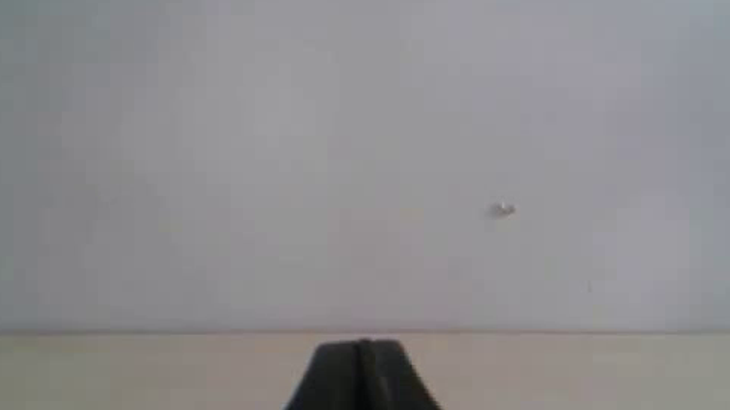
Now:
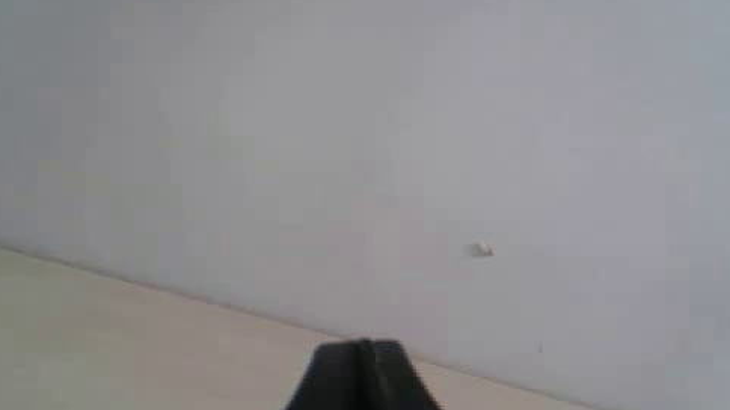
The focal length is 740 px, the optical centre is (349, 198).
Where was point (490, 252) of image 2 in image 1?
[512, 209]
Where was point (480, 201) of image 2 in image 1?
[485, 162]
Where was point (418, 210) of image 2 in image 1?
[427, 188]
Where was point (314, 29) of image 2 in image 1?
[275, 43]
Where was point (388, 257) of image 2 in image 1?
[411, 241]
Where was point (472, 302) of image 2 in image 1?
[507, 262]
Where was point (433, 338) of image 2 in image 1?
[479, 308]
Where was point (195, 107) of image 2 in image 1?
[185, 151]
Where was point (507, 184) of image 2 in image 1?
[507, 138]
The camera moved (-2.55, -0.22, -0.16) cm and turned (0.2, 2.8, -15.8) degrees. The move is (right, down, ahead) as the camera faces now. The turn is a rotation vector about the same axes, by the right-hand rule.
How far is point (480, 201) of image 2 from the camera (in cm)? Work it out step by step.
Match in image 1: (485, 162)
Lens distortion: small
Corrected for the turn = (485, 162) rotated by (-0.2, -2.8, 15.8) degrees = (453, 198)
Disparity in x = 453 - 480 = -27 px
Pixels from centre = 453 - 349 = 104 px
Depth = (focal length · move right - pixels from centre · move ahead) / disparity = (740 · (-2.55) - 104 · (-0.16)) / (-27) = (-1887 - (-16.64)) / (-27) = -1870.36 / (-27) = 69.3 cm
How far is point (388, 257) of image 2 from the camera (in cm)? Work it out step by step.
Match in image 1: (411, 241)
Lens distortion: small
Corrected for the turn = (411, 241) rotated by (-0.2, -2.8, 15.8) degrees = (361, 254)
Disparity in x = 361 - 388 = -27 px
Pixels from centre = 361 - 349 = 12 px
Depth = (focal length · move right - pixels from centre · move ahead) / disparity = (740 · (-2.55) - 12 · (-0.16)) / (-27) = (-1887 - (-1.92)) / (-27) = -1885.08 / (-27) = 69.8 cm
